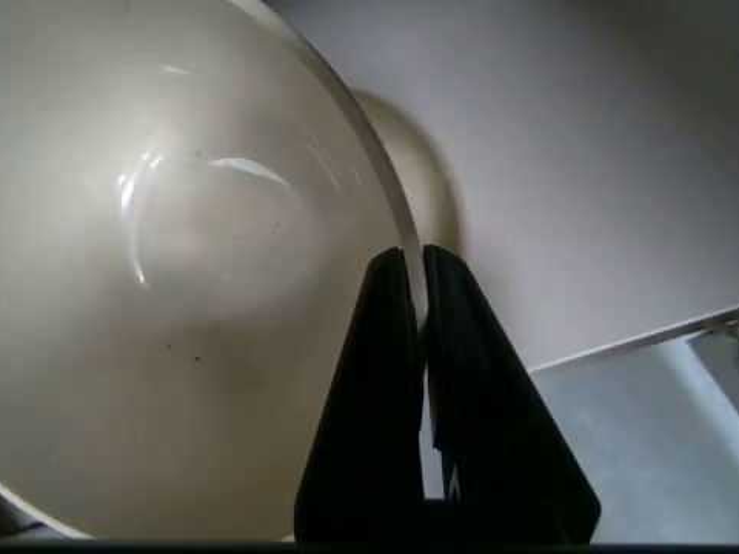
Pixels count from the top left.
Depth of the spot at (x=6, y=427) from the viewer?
155 mm.
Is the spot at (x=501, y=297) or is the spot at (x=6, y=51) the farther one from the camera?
The spot at (x=501, y=297).
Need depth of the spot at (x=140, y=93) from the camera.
158 mm.
